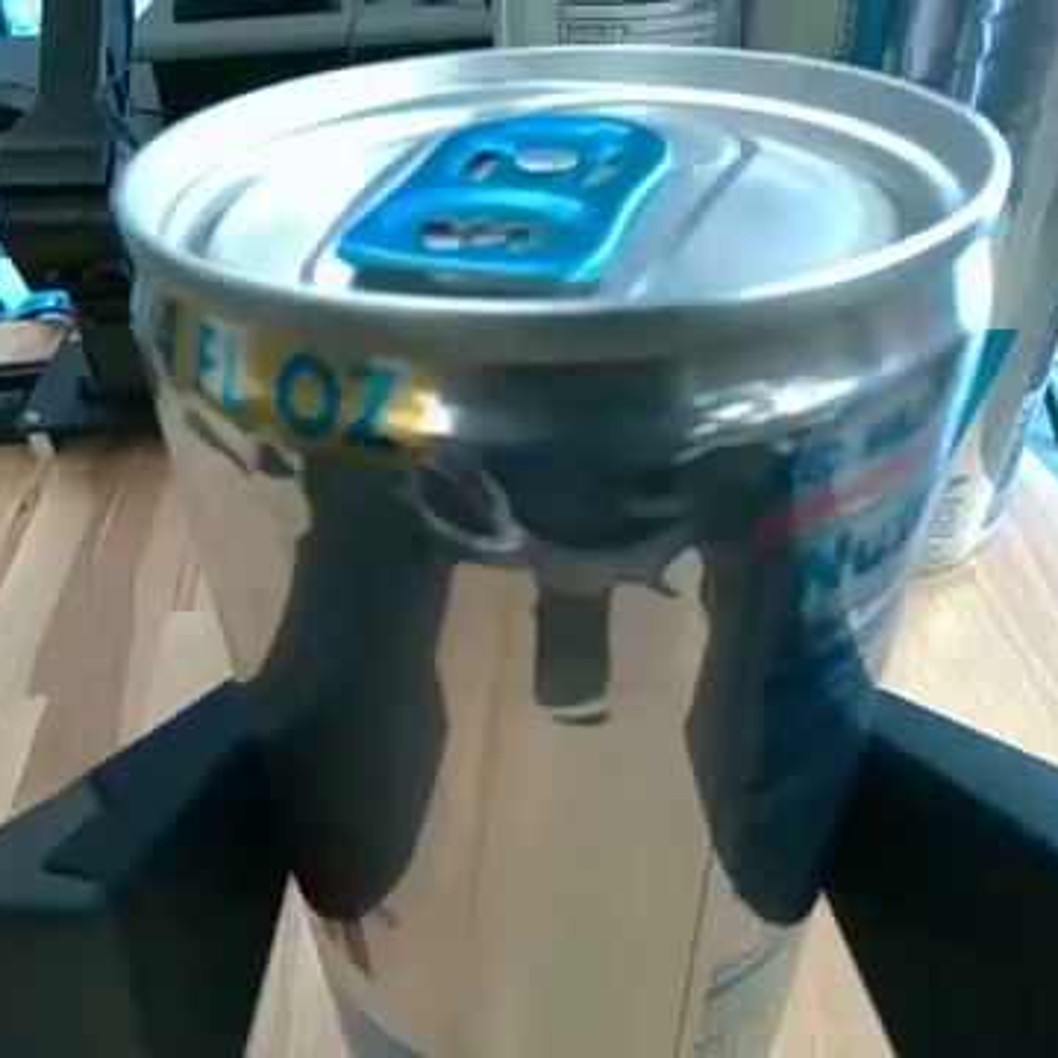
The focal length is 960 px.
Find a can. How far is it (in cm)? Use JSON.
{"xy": [468, 336], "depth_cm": 5.3}
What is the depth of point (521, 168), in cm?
7.8
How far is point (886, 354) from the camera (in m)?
0.06
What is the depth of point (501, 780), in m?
0.07
